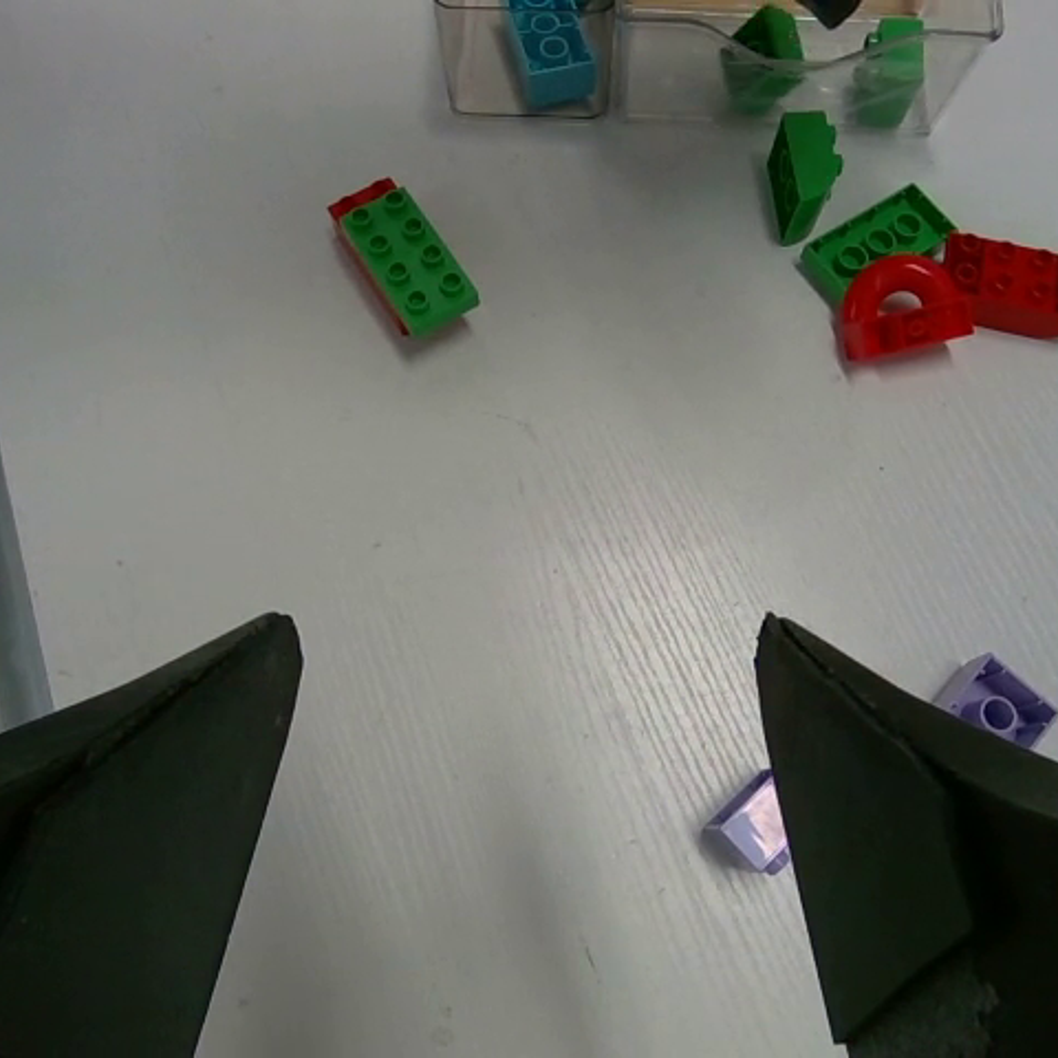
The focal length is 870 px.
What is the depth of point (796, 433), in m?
0.363
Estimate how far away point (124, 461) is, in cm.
35.6
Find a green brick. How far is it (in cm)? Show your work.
Pixel: (397, 243)
Endpoints: (377, 284), (440, 240)
Size in the image = √((440 - 377)² + (284 - 240)²) = 77 px
Real size ≈ 3.2 cm
Depth = focal length · real size / size in the image = 870 · 3.2 / 77 = 36.2 cm
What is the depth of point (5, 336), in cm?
37.4
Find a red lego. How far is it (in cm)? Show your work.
Pixel: (1026, 292)
Endpoints: (1008, 332), (1026, 248)
Size in the image = √((1026 - 1008)² + (332 - 248)²) = 86 px
Real size ≈ 3.6 cm
Depth = focal length · real size / size in the image = 870 · 3.6 / 86 = 36.4 cm
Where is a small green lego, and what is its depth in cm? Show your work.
Pixel: (805, 164)
Endpoints: (805, 113), (805, 236)
Size in the image = 236 - 113 = 123 px
Real size ≈ 5.3 cm
Depth = focal length · real size / size in the image = 870 · 5.3 / 123 = 37.5 cm
